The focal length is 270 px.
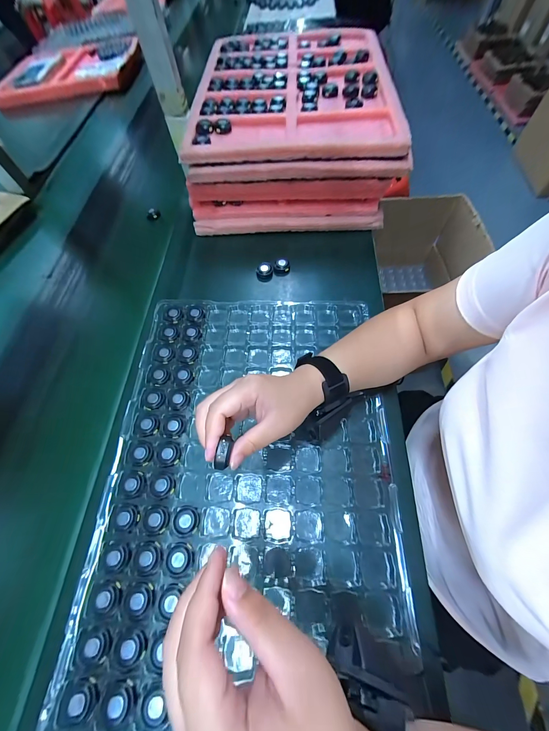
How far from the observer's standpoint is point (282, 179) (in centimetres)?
46.5

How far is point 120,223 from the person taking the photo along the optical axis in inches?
34.65

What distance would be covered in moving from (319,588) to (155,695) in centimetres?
17.9

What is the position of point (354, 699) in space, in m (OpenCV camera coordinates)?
(0.053, 0.223, 0.177)

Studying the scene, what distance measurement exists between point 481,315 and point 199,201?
1.675 feet

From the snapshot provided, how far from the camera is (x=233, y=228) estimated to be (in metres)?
0.535

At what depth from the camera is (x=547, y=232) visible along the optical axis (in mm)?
226

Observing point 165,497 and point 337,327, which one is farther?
point 337,327

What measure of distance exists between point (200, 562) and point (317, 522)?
14.2cm

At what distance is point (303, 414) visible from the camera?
0.897 ft

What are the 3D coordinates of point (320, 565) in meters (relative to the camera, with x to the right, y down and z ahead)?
(0.052, 0.226, 0.300)

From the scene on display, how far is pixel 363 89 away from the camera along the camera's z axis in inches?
19.75

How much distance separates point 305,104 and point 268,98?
8.6cm

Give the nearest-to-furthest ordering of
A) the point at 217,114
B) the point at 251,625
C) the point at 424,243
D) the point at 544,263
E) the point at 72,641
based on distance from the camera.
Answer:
the point at 251,625 < the point at 544,263 < the point at 72,641 < the point at 217,114 < the point at 424,243

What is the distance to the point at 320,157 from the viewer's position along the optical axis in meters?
0.441

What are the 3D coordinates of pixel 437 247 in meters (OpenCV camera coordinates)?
(0.636, -0.463, 1.038)

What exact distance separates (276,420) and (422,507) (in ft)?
0.850

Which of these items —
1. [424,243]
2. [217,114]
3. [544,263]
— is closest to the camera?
[544,263]

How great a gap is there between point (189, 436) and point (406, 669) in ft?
1.063

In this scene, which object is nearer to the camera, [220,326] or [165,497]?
[165,497]

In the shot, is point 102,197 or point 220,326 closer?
point 220,326

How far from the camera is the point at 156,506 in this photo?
32.2 cm

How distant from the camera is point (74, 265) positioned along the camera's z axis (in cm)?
84.2
